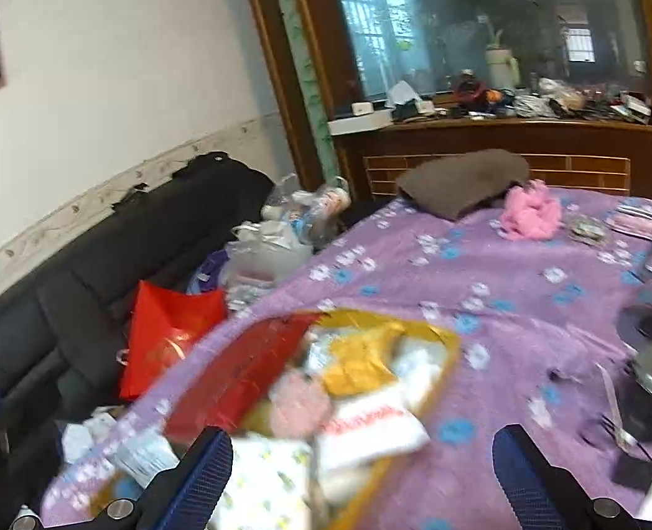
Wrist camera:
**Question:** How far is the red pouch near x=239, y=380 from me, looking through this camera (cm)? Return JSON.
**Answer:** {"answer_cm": 27}

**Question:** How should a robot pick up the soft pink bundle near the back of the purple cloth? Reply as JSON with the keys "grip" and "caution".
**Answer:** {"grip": "close the jaws gently around the middle of the bundle", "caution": "lift straight up so the cloth underneath is not pulled along"}

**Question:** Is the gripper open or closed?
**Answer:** Open, with its jaws wide apart

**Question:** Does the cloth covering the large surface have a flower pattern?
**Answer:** Yes, it is printed with white and blue flowers.

